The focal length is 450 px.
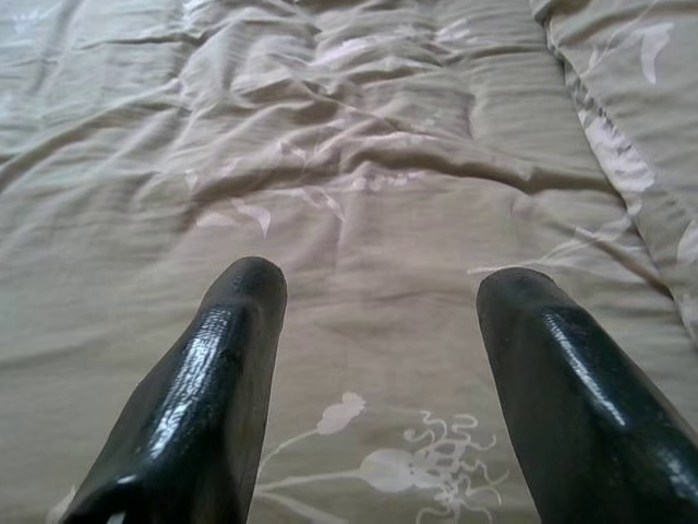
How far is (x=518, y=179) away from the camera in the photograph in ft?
1.14

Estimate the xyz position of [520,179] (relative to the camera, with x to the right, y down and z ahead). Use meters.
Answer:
(0.133, -0.065, 0.347)

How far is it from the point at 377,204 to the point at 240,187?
0.11 meters

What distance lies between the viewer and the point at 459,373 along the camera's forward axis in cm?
25.4

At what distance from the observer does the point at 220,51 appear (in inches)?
18.31

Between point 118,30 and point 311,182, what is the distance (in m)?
0.34

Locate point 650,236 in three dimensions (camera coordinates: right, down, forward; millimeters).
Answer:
(202, -18, 297)

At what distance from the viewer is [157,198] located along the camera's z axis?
13.37 inches

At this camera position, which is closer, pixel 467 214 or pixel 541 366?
pixel 541 366

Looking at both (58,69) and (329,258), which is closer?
(329,258)

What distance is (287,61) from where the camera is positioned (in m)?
0.45

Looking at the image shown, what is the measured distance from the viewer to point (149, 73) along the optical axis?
446 mm

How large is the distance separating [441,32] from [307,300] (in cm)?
37.2

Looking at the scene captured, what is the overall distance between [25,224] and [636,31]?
0.48 m

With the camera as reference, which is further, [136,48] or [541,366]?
[136,48]

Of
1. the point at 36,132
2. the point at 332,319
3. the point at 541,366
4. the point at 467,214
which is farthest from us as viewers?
the point at 36,132

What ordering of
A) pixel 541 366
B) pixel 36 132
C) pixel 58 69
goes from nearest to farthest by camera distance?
pixel 541 366 < pixel 36 132 < pixel 58 69

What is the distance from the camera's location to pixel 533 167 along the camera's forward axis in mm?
352

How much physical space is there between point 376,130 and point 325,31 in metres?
0.19

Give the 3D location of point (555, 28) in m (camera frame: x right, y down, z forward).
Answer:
(0.197, -0.226, 0.424)

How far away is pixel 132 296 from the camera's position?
289mm

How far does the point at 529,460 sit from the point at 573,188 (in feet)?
1.01

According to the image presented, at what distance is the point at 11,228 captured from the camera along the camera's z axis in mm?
324
